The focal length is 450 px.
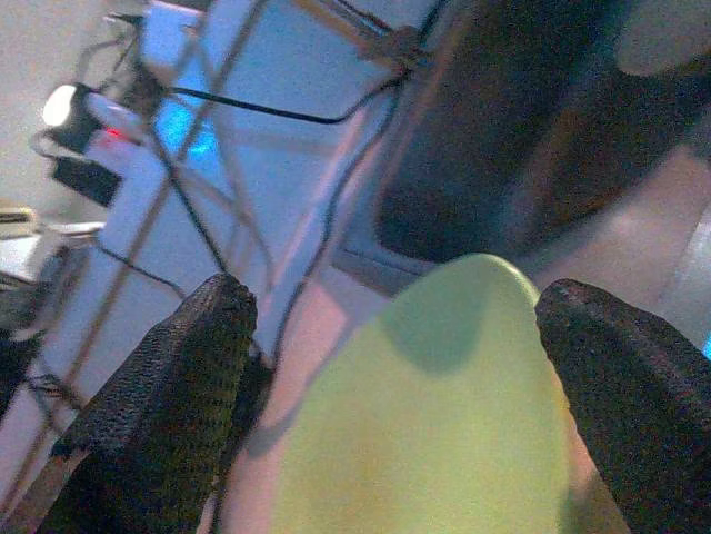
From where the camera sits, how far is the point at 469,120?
49.9cm

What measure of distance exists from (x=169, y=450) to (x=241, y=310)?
3.3 centimetres

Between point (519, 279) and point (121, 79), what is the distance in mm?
533

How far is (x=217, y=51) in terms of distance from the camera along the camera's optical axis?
1.597ft

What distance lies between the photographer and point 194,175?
0.50m

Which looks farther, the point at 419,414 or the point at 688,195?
the point at 419,414

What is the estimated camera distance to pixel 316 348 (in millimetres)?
420

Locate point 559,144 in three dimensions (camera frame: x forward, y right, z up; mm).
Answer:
(511, 226, 142)

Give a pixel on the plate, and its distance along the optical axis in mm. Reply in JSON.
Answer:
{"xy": [432, 435], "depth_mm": 200}

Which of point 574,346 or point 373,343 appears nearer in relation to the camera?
point 574,346

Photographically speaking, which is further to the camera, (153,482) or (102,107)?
(102,107)

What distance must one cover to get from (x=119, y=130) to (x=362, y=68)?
0.957 feet

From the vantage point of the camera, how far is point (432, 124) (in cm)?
49.1

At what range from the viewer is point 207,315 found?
0.08 metres

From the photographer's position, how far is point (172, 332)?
77 millimetres

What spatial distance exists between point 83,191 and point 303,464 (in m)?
0.45

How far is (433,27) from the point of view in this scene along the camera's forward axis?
0.56 m

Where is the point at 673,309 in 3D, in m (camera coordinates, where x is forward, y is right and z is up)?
(0.129, 0.090, -0.012)
